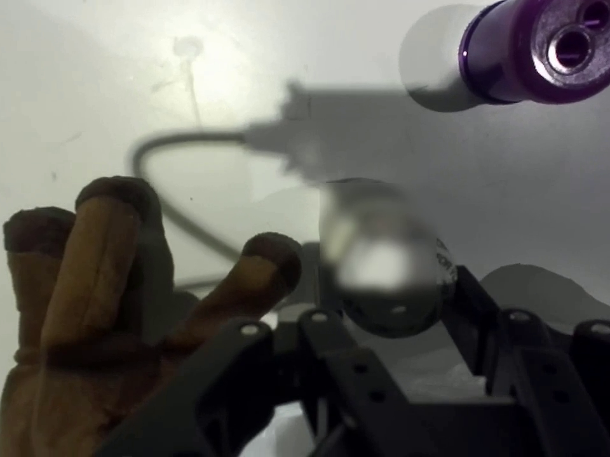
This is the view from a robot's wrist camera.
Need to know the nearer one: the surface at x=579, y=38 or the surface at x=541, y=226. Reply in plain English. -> Looks like the surface at x=579, y=38.
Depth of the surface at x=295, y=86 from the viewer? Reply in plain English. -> That's 21.9 centimetres.
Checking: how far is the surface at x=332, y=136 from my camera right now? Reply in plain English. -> 22.5 centimetres.
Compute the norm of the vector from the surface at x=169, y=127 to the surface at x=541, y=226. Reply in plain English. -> ~19.3 centimetres
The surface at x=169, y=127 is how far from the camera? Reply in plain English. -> I'd estimate 22.2 centimetres.
